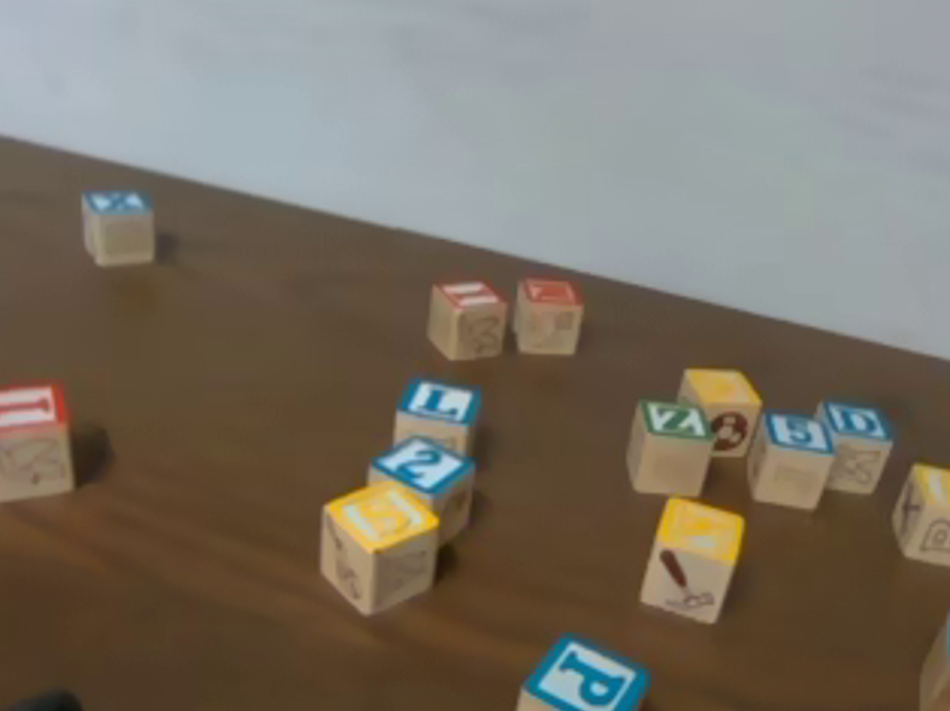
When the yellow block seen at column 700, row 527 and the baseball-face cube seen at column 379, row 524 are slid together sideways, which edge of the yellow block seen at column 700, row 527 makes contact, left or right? Left
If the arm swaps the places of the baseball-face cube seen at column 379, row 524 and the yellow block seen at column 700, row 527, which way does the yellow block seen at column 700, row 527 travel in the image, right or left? Left
